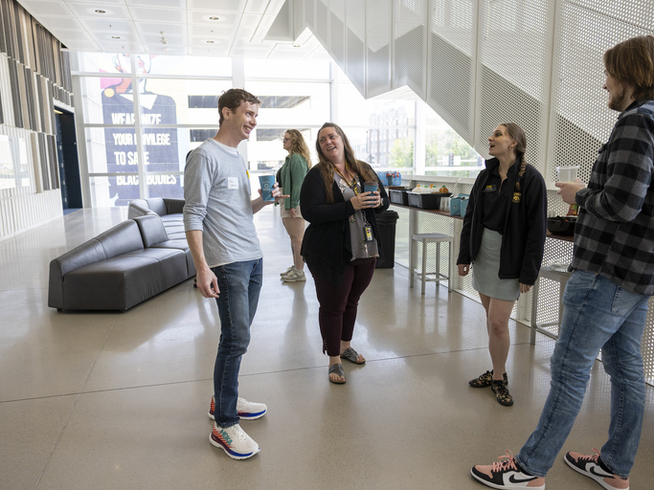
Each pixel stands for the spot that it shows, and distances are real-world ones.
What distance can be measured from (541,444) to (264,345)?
241 cm

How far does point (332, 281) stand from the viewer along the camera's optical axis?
119 inches

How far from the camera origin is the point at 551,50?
4.00 metres

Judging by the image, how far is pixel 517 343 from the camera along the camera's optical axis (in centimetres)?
398

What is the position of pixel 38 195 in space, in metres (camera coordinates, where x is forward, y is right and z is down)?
(11.83, -6.76, -1.16)

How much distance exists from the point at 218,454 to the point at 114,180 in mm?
16126

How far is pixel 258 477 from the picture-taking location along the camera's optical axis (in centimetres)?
232

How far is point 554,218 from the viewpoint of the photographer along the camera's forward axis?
344cm

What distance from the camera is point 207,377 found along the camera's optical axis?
3417mm

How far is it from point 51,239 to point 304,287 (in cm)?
631

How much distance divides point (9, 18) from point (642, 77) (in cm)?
1235

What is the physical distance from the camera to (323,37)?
34.7ft

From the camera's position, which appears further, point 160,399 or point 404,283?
point 404,283

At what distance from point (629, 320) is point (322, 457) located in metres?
1.53

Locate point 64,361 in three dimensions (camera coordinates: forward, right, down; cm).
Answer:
(375, -195, 87)

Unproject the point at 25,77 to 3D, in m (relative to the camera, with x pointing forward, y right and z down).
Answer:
(11.19, -6.69, -3.71)

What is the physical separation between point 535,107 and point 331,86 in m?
14.4

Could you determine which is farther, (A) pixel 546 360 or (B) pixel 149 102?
(B) pixel 149 102

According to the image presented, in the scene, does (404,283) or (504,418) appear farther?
(404,283)

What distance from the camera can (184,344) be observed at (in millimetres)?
4062

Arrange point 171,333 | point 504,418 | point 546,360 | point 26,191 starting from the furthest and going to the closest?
point 26,191 → point 171,333 → point 546,360 → point 504,418

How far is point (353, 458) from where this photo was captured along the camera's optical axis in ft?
8.02

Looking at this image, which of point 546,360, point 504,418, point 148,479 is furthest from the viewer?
point 546,360
